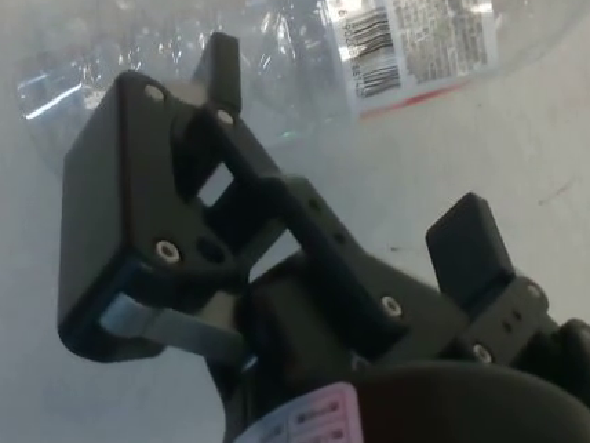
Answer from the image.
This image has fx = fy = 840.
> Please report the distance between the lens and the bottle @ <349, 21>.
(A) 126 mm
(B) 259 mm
(B) 259 mm
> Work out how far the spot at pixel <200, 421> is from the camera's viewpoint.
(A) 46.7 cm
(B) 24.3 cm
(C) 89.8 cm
(A) 46.7 cm
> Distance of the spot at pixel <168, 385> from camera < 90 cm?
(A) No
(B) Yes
(B) Yes
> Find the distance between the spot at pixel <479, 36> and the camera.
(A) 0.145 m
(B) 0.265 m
(B) 0.265 m
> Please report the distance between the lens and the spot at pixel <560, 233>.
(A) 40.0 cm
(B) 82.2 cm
(A) 40.0 cm
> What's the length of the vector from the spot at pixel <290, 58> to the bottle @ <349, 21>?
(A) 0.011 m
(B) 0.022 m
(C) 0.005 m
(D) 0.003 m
(B) 0.022 m
